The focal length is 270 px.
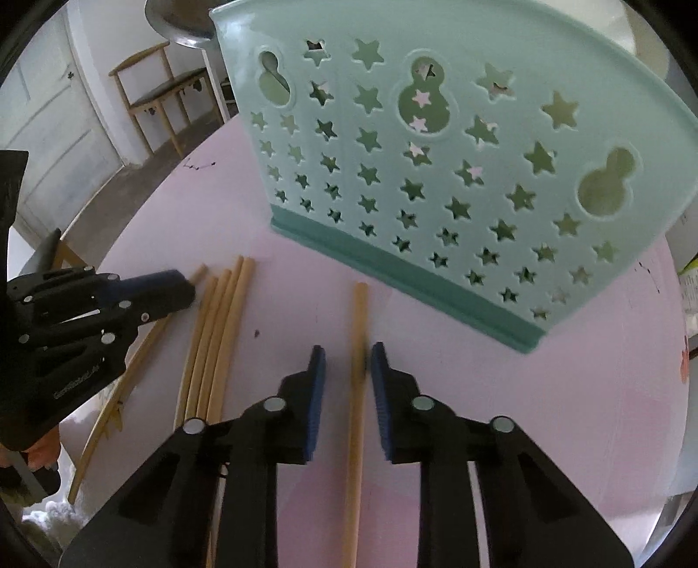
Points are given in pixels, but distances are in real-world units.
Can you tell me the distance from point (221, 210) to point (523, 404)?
227 millimetres

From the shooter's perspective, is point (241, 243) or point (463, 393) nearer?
point (463, 393)

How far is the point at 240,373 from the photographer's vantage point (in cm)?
12.3

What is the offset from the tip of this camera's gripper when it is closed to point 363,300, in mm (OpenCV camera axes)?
(8, -32, 9)

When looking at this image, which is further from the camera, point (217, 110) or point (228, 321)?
point (217, 110)

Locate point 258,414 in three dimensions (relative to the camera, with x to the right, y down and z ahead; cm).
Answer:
(-2.7, 3.9, 7.5)

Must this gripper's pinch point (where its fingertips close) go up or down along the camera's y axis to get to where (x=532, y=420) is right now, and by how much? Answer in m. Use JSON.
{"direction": "down", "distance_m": 0.029}

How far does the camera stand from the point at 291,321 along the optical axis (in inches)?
5.35

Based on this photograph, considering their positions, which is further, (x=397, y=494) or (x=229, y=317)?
(x=229, y=317)

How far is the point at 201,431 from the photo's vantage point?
6.6 centimetres

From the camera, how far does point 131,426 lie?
4.16 inches

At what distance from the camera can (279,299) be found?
0.142 m

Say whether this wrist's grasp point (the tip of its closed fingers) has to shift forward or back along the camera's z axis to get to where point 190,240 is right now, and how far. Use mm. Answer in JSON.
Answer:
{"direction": "forward", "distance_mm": 37}

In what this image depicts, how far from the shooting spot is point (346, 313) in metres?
0.137

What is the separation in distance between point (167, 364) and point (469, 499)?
0.153 metres

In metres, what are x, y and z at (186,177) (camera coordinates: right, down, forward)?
(-0.153, -0.109, 0.210)

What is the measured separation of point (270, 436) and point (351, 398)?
2.13 inches

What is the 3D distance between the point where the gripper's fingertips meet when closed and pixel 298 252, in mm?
71

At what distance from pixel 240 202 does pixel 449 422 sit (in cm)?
18.7

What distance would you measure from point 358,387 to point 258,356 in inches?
2.04

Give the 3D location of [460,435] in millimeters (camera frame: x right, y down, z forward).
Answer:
(32, 40, 62)

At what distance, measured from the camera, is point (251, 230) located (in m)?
0.166

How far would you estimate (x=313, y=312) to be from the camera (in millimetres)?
138

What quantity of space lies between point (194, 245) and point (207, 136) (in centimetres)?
148.7

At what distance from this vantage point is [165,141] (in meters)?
1.221

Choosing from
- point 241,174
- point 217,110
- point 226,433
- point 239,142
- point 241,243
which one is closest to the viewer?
point 226,433

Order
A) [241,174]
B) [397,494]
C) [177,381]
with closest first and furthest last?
[397,494]
[177,381]
[241,174]
